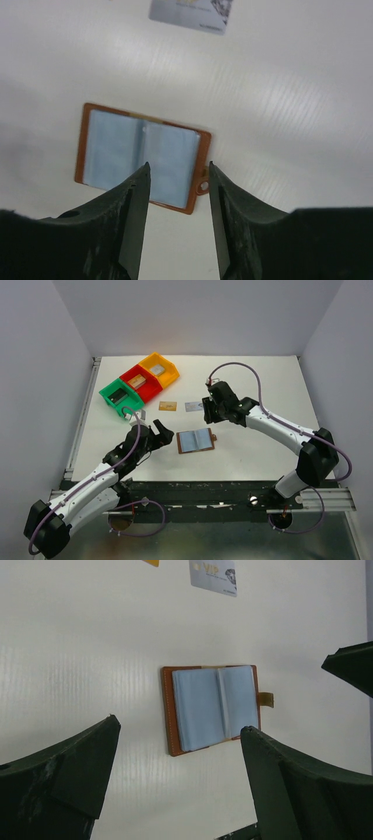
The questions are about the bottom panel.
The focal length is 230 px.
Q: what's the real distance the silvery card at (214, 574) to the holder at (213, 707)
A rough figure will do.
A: approximately 19 cm
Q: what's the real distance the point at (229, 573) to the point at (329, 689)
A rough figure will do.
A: approximately 34 cm
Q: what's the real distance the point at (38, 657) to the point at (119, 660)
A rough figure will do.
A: approximately 7 cm
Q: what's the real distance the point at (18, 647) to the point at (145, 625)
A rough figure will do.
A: approximately 12 cm
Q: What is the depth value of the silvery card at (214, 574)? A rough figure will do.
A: approximately 32 cm
